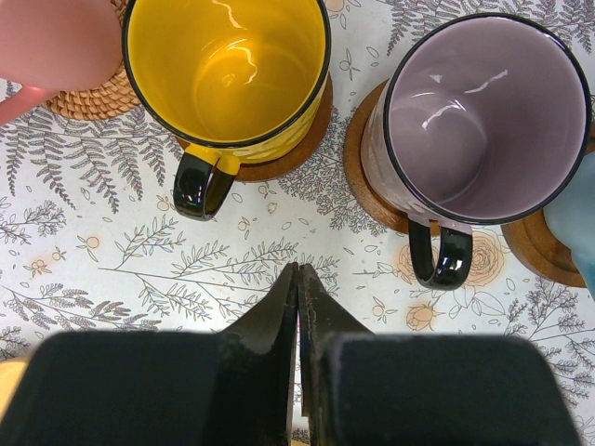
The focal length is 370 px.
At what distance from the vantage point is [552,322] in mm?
253

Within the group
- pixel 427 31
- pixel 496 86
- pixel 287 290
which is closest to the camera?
pixel 287 290

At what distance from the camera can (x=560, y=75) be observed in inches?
6.16

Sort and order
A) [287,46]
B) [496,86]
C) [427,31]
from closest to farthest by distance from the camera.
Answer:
[496,86] → [287,46] → [427,31]

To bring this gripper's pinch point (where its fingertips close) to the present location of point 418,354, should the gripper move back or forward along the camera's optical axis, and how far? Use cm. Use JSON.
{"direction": "back", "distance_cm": 11.6}

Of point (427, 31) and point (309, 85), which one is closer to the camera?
point (309, 85)

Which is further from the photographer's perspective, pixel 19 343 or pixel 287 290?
pixel 19 343

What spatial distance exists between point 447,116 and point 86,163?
0.24 meters

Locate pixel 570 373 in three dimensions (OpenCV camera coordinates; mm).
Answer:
(191, 104, 255)

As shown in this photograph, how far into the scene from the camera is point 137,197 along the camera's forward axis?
0.25m

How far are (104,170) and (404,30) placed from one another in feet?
0.74

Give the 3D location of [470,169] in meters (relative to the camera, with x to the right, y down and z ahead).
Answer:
(0.108, -0.037, 0.230)

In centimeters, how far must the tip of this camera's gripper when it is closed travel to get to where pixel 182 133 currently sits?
7.5

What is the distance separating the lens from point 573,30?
24.2cm

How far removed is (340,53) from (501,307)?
0.21 m

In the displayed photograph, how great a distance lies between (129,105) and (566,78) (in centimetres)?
24.4

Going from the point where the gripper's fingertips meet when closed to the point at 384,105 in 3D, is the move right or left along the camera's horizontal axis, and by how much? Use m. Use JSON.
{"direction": "right", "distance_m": 0.036}

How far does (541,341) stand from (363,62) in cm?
23.0

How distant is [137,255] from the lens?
25.1 cm

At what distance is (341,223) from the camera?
249 mm

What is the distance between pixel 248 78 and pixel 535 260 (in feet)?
0.73

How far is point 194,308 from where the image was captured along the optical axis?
0.830 ft

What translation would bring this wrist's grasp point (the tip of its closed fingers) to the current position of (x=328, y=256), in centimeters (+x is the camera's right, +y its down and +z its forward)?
(2.0, 0.2, 10.1)

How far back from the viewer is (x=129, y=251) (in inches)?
9.87

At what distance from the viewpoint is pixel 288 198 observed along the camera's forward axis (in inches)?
9.79

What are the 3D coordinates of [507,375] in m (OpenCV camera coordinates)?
(0.018, 0.013, 0.032)

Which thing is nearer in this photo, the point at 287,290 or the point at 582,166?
the point at 287,290
